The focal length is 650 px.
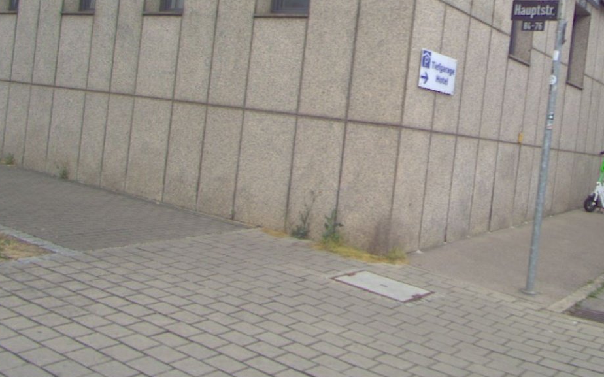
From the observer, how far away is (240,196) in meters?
8.20

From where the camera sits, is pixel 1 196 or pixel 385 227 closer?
pixel 385 227

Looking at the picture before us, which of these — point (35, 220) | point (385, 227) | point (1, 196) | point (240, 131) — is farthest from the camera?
point (1, 196)

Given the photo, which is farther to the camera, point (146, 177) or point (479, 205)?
point (146, 177)

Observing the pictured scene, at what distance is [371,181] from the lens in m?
6.95

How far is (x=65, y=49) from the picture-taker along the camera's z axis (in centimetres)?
1064

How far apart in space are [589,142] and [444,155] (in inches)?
237

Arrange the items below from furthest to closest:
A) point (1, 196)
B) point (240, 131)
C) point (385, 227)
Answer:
point (1, 196) → point (240, 131) → point (385, 227)

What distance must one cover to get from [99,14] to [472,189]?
6051mm

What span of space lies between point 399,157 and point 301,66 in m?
1.70

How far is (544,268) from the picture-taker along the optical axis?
716 centimetres

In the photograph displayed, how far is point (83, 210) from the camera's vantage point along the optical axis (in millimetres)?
8230

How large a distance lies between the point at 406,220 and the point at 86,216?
3649 millimetres

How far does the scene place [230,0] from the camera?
8327 millimetres

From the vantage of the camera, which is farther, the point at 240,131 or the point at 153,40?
the point at 153,40

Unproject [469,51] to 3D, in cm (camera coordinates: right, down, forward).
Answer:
(203, -160, 755)

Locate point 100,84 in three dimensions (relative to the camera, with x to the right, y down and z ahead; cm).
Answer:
(-290, -148, 1005)

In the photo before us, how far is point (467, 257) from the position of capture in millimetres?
7241

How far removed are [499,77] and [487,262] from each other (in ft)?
8.52

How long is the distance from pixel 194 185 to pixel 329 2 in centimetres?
298

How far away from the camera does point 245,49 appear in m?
8.17

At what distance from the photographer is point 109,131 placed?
9950 millimetres

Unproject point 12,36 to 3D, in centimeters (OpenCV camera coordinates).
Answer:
(-477, -249, 1168)
